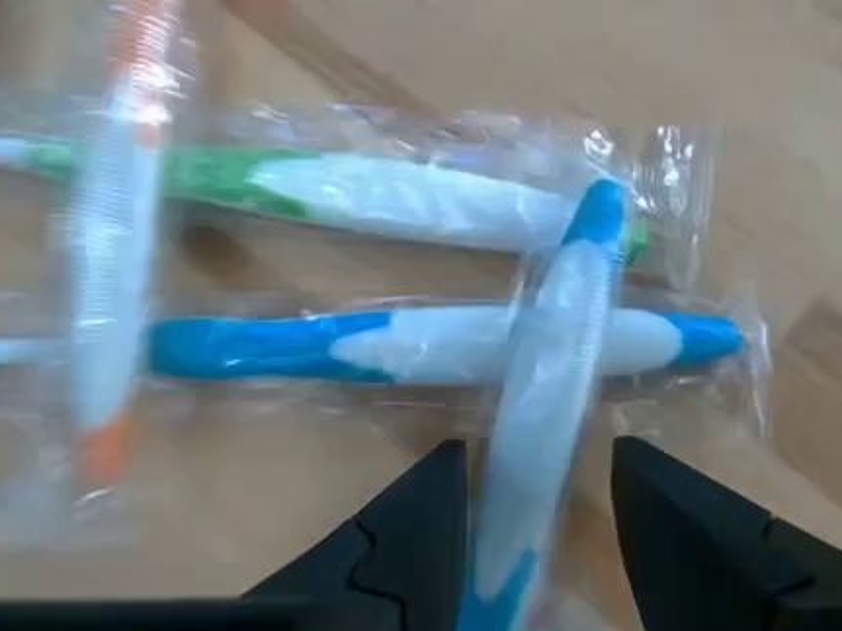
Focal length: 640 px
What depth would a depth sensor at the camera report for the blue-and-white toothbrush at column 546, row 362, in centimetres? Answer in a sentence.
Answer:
From the lens, the blue-and-white toothbrush at column 546, row 362 is about 9.6 cm away.
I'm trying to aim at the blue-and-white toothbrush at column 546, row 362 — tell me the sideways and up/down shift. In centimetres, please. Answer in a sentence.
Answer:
Pointing the fingers straight at the blue-and-white toothbrush at column 546, row 362 calls for a shift of 0.2 cm left and 2.1 cm up.
